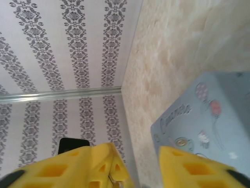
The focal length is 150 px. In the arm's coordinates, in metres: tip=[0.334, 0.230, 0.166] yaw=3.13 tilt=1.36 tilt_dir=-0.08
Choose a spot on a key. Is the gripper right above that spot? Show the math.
Key: pixel (113, 181)
Going straight down, the gripper lands at: (235, 135)
Error right in the picture ≈ -0.014 m
Error up in the picture ≈ -0.038 m
Picture right, in the arm's axes = (cos(yaw), sin(yaw)) = (cos(3.13), sin(3.13)) = (-1.000, 0.012)
Picture up, in the arm's axes = (-sin(yaw), cos(yaw)) = (-0.012, -1.000)
Move = error right · picture right + error up · picture up = -0.014 · (-1.000, 0.012) + (-0.038) · (-0.012, -1.000) = (0.014, 0.038) m
Target = tip + move = (0.334, 0.230) + (0.014, 0.038) = (0.348, 0.268) m
Distance to move = √(0.014² + 0.038²) = 0.040 m
Lined up (within 0.02 m)? 0.040 ≥ 0.02, so no
